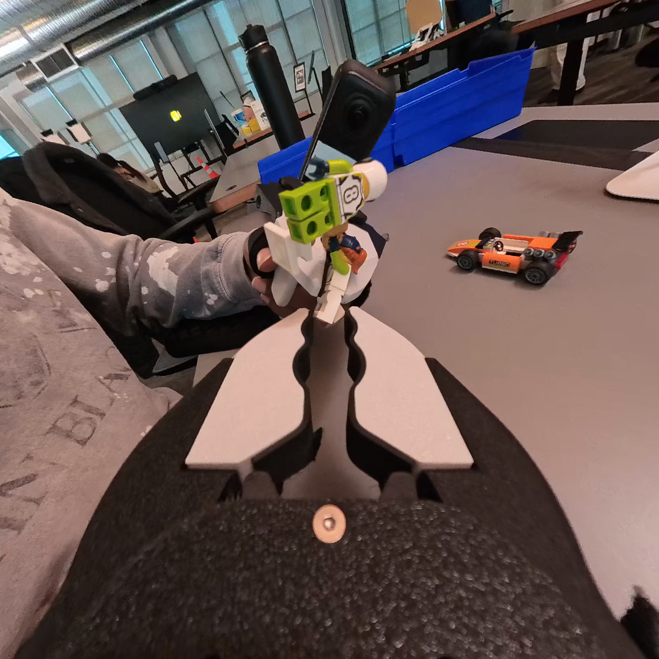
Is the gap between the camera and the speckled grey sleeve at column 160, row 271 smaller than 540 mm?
Yep.
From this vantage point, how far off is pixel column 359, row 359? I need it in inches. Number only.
3.8
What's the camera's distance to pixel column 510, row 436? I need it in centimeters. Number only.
6.9
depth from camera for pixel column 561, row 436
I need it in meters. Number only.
0.161
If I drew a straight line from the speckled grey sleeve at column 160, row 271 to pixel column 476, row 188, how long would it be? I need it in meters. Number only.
0.455
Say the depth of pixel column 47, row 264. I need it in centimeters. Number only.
28.9
